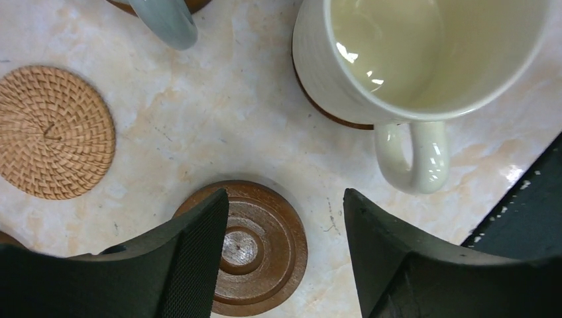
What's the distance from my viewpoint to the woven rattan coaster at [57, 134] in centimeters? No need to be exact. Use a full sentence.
Seen from the camera, the woven rattan coaster at [57, 134] lies at a depth of 21 cm.
